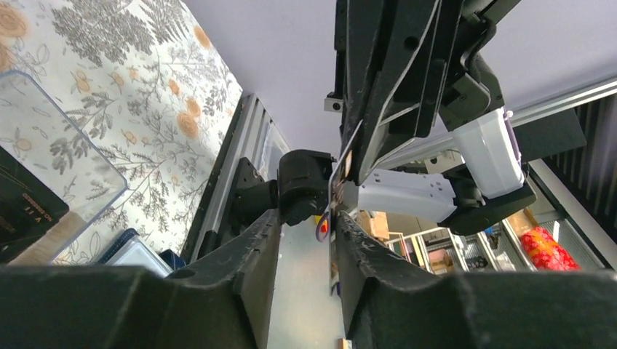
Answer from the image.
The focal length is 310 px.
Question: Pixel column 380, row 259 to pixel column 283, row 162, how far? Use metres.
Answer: 0.350m

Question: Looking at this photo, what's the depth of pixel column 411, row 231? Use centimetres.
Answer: 451.6cm

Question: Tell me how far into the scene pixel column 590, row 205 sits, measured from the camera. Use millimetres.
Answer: 3589mm

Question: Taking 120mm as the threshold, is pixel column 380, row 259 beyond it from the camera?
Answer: No

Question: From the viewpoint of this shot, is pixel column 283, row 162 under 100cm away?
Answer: Yes

